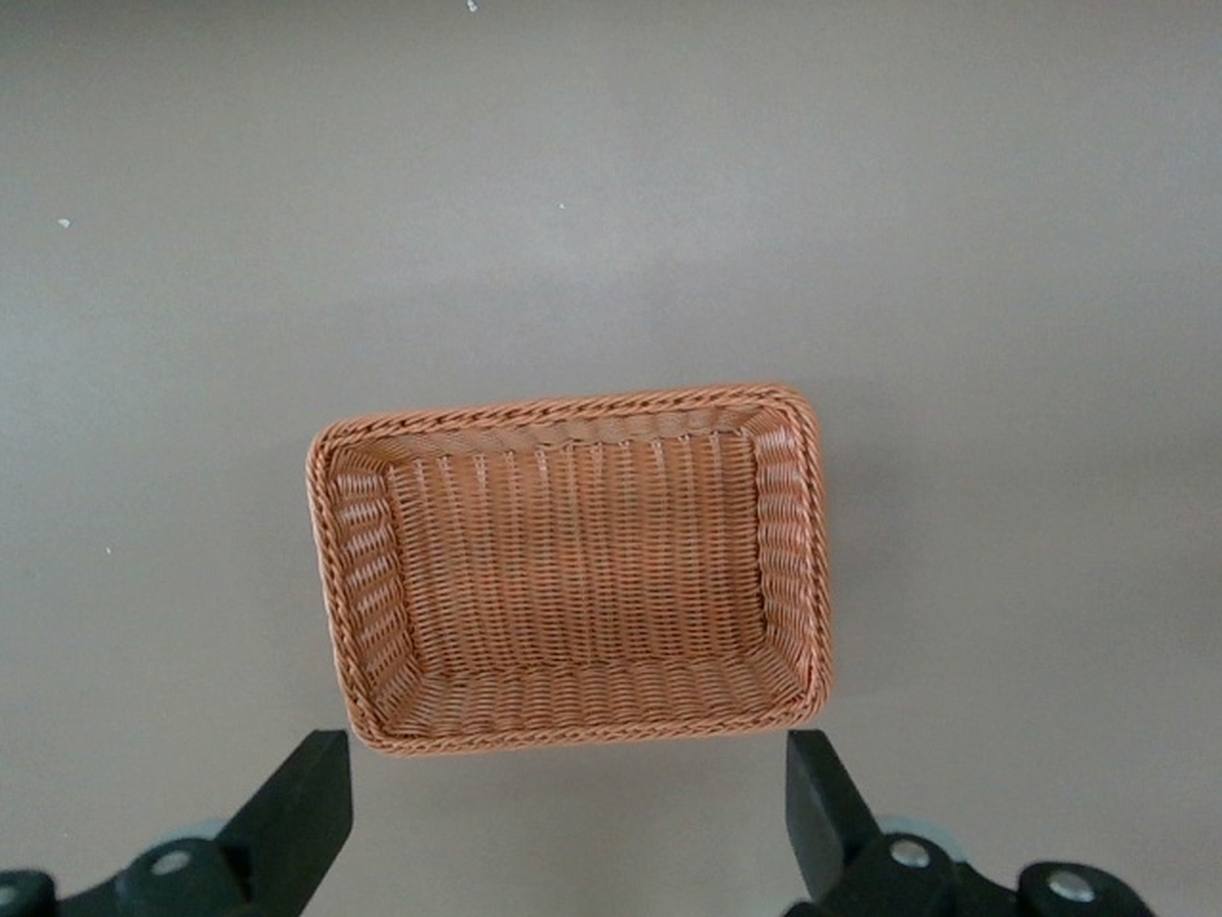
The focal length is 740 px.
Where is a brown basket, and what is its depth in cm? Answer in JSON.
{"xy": [562, 572], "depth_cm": 56.5}
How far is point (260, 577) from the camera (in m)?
0.572
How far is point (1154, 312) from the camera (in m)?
0.535
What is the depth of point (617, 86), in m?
0.515
